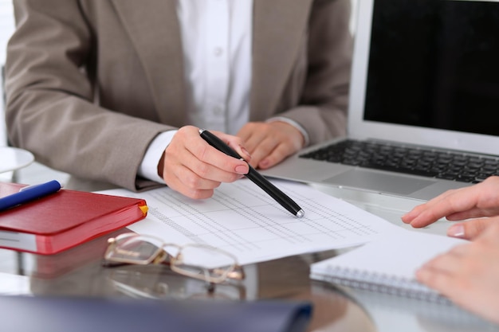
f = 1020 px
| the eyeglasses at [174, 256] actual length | 12 centimeters |
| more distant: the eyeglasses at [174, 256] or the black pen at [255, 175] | The black pen |
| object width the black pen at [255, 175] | 1 centimeter |
